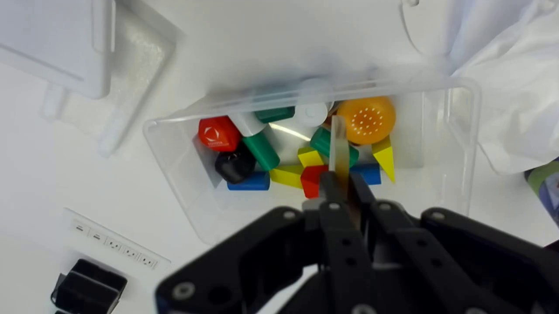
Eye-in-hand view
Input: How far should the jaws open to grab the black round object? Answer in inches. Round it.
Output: roughly 2 inches
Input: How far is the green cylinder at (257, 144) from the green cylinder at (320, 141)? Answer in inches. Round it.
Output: roughly 3 inches
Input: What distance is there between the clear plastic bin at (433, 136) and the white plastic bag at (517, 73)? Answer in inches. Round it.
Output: roughly 5 inches
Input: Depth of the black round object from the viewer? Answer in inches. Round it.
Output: roughly 16 inches
